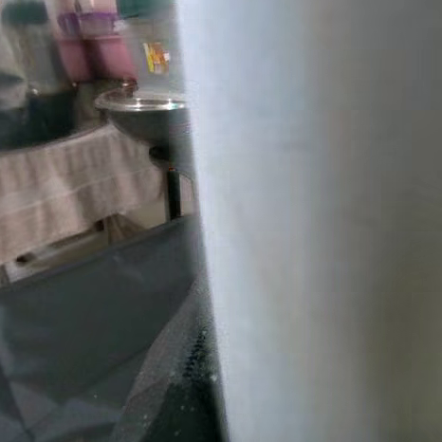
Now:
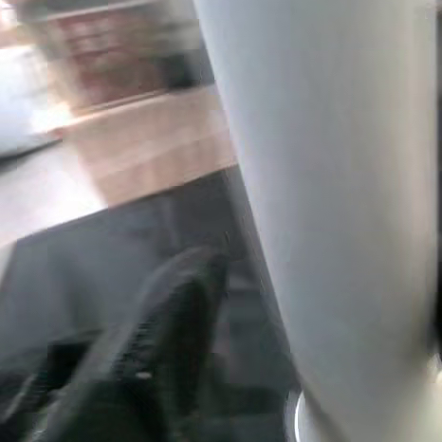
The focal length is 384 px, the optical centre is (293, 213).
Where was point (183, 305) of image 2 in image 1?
on the gripper
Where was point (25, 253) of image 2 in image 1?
out of view
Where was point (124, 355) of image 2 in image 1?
on the gripper
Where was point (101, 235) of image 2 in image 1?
out of view
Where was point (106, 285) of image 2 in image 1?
out of view
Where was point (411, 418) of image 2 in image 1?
out of view
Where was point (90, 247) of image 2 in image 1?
out of view
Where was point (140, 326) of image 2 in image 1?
on the gripper
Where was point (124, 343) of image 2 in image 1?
on the gripper
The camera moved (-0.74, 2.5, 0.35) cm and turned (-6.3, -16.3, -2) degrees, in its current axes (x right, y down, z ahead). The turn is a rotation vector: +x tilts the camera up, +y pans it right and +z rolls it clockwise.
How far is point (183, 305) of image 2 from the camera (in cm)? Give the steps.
Same point in image 1: it moves with the camera, so can't triangulate
Depth ~ 7.3 cm
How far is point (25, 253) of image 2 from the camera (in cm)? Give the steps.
Same point in image 1: out of view, so can't triangulate
Depth ~ 35.7 cm
